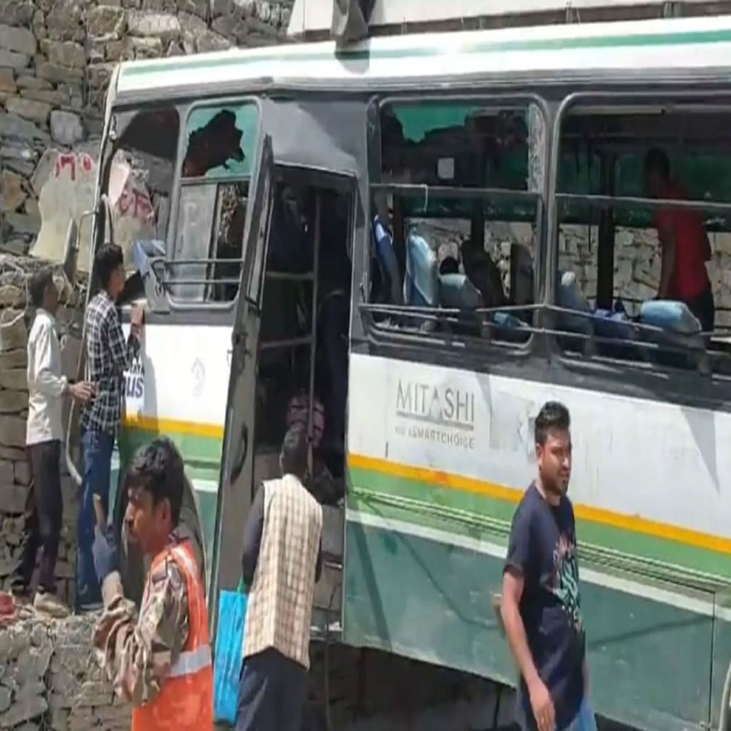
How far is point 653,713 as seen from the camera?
17.4 feet

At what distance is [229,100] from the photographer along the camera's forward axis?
698cm

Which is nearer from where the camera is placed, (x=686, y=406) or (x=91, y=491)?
(x=686, y=406)

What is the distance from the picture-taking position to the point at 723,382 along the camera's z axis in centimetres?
516

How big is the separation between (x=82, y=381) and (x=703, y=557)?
3869 millimetres

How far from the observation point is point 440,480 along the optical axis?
605 centimetres

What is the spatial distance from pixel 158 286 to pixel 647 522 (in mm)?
3025

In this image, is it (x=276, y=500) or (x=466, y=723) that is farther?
(x=466, y=723)

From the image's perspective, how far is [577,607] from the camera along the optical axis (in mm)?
4926

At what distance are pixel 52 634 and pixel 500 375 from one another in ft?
9.84

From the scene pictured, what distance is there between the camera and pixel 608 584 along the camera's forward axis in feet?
18.0

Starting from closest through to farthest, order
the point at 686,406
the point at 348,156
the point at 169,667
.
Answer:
the point at 169,667 < the point at 686,406 < the point at 348,156

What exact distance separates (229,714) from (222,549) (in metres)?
0.71

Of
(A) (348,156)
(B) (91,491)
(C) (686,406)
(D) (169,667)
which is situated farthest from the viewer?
(B) (91,491)

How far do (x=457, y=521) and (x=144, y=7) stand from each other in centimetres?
619

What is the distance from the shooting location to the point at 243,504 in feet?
21.6

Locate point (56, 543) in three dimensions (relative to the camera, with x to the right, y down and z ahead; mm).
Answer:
(-1729, 993, 8250)

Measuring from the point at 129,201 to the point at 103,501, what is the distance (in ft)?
5.37

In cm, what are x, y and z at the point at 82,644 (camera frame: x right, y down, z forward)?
(-146, 144, 759)

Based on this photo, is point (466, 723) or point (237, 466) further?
point (466, 723)

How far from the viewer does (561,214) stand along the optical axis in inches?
228

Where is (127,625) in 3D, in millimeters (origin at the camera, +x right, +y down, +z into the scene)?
(-673, 733, 4164)

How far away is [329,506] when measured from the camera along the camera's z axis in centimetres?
690
